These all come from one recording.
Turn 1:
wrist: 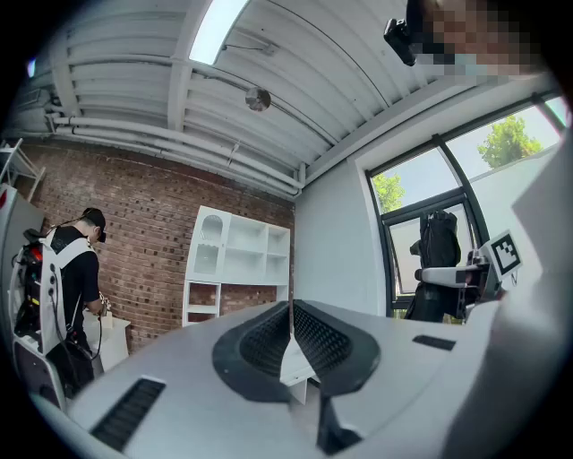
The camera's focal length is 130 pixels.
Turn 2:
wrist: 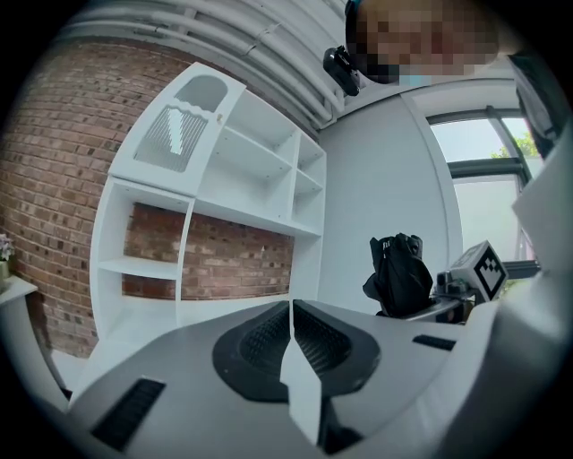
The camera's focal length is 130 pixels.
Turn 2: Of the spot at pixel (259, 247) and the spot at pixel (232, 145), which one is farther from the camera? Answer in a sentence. Of the spot at pixel (232, 145) and the spot at pixel (259, 247), the one farther from the camera is the spot at pixel (259, 247).
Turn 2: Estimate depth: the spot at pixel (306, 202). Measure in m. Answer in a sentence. Along the camera's viewing axis, the spot at pixel (306, 202) is 0.9m out.
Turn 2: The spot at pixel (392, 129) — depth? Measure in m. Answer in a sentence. From the lens, the spot at pixel (392, 129) is about 0.8m away.
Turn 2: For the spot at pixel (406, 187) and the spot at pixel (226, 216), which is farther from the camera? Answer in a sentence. When the spot at pixel (406, 187) and the spot at pixel (226, 216) are compared by camera distance, the farther is the spot at pixel (406, 187).
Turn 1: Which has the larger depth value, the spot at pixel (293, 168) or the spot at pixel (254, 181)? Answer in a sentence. Given the spot at pixel (293, 168) and the spot at pixel (254, 181), the farther one from the lens is the spot at pixel (293, 168).
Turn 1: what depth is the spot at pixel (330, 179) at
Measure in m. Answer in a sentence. Along the camera's viewing axis, the spot at pixel (330, 179) is 1.6m out.
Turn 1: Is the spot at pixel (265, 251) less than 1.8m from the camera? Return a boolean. true
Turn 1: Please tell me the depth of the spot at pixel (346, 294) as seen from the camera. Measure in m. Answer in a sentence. The camera sees the spot at pixel (346, 294) at a depth of 1.1m.
